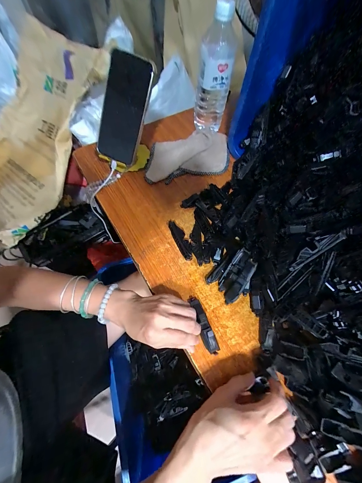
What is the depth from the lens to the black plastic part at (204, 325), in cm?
29.0
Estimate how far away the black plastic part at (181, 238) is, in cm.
35.7
